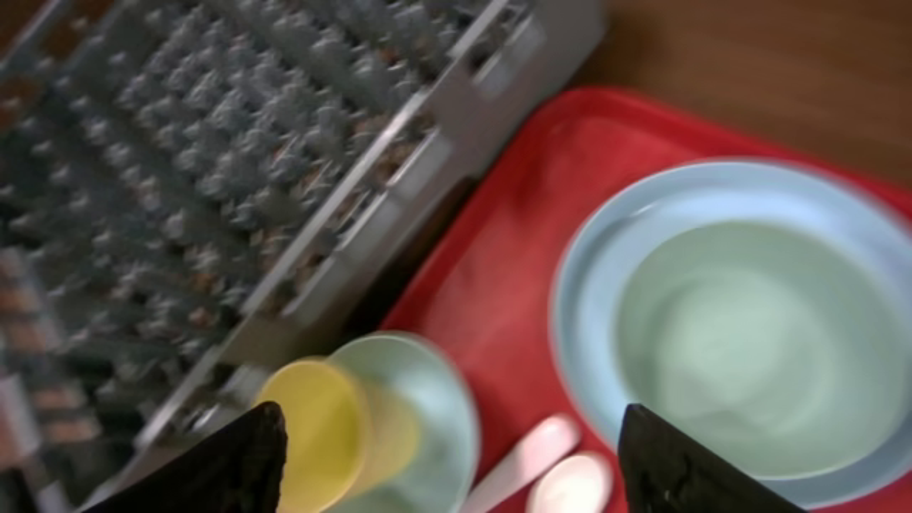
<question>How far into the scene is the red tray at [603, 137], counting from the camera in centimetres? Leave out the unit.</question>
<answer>32.0</answer>
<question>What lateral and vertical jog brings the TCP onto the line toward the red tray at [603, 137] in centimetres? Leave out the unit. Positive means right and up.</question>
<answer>(+10.4, +1.3)</answer>
